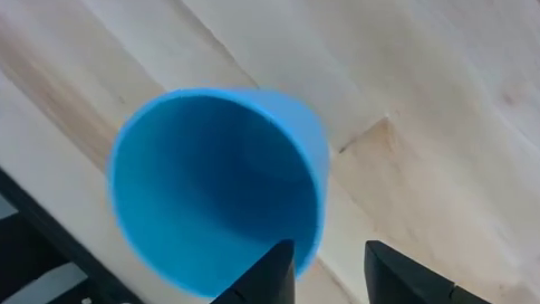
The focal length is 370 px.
What is the distance between the camera and the light blue cup? Roughly is fine.

about 192 millimeters

How far left or right should I steer the arm to line up with the light blue cup? Roughly is fine.

56 millimeters to the left

